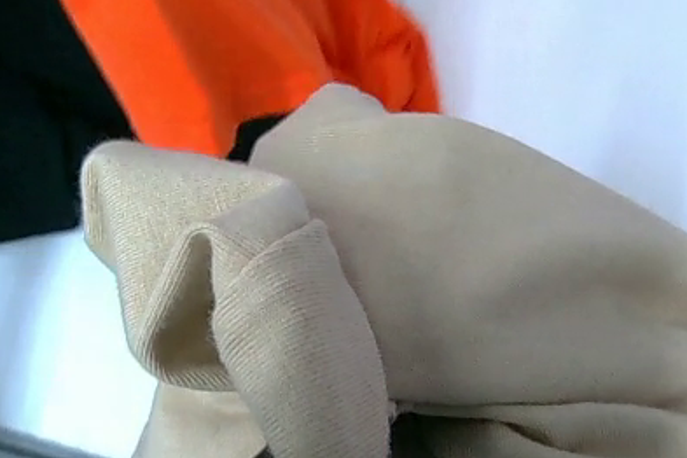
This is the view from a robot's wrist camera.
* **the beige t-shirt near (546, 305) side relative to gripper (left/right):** Right.
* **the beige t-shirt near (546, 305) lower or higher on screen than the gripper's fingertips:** Higher.
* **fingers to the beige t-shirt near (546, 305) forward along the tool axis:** 0.015 m.
